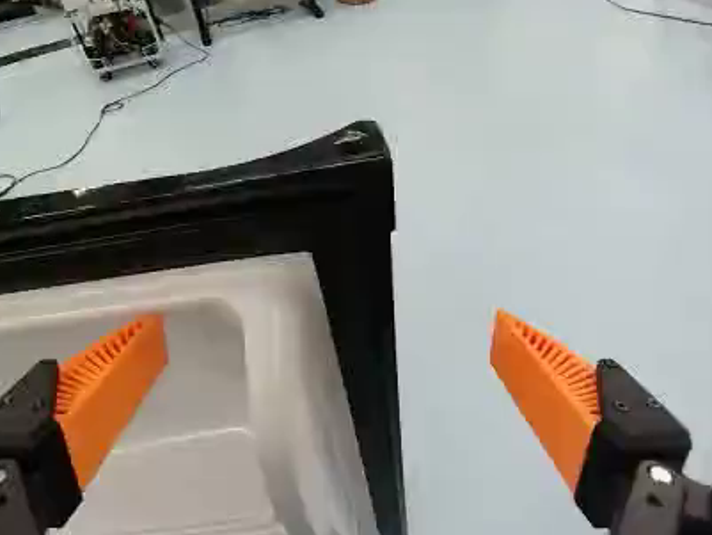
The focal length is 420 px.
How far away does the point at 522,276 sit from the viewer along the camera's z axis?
122.5 cm

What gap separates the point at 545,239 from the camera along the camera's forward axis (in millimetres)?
1321

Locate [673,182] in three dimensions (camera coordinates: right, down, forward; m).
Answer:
(1.060, -0.289, 1.450)

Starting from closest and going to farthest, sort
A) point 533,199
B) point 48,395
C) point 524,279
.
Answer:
point 48,395, point 524,279, point 533,199

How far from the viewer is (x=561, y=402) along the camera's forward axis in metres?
0.137

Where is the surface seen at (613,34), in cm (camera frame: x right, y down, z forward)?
(144.6, -130.8, 233.4)

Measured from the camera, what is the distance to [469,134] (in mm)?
1775

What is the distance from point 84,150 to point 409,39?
6.595 feet

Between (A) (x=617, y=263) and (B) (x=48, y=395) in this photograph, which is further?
(A) (x=617, y=263)

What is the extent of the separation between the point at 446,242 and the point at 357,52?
5.814ft

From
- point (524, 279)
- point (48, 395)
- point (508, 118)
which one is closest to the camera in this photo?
point (48, 395)

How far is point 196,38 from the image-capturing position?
3.110 m

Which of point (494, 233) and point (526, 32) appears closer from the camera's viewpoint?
point (494, 233)

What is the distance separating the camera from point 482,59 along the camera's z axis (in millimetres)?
2276

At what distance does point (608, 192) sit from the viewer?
4.732 ft

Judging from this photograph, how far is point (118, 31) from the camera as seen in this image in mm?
2553

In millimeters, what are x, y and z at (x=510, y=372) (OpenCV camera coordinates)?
(60, 40, 174)

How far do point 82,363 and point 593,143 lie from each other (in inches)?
74.24

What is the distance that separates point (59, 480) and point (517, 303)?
3.832 feet

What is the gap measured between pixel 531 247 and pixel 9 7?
604.3 centimetres

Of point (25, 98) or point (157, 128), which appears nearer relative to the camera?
point (157, 128)

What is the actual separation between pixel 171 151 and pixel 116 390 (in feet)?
6.634

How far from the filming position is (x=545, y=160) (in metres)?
1.597
